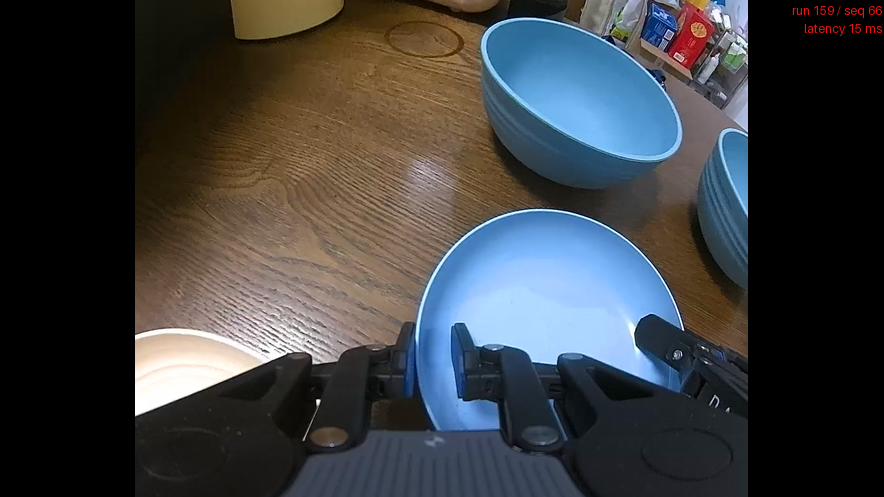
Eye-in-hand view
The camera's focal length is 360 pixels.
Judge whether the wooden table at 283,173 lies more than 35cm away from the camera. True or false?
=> false
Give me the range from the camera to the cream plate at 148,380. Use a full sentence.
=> The image puts the cream plate at 148,380 at a depth of 13.6cm.
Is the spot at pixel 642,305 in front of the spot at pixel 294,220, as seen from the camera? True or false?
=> true
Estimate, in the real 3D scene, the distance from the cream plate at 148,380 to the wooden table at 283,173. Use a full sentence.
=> The real-world distance between the cream plate at 148,380 and the wooden table at 283,173 is approximately 15.7cm.
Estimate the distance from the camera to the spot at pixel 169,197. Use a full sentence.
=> Seen from the camera, the spot at pixel 169,197 lies at a depth of 19.8cm.
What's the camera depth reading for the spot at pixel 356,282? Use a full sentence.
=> The camera is separated from the spot at pixel 356,282 by 19.5cm.
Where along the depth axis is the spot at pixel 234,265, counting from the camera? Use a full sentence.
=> Relative to the camera, the spot at pixel 234,265 sits at a depth of 18.7cm.
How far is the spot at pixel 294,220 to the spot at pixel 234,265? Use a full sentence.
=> The spot at pixel 294,220 and the spot at pixel 234,265 are 4.7cm apart.
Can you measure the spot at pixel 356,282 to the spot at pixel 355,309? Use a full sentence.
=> The actual distance between the spot at pixel 356,282 and the spot at pixel 355,309 is close to 1.6cm.
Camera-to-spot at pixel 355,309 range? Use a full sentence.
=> The depth of the spot at pixel 355,309 is 18.8cm.
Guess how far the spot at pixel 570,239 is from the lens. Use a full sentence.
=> From the viewpoint of this photo, the spot at pixel 570,239 is 18.8cm away.
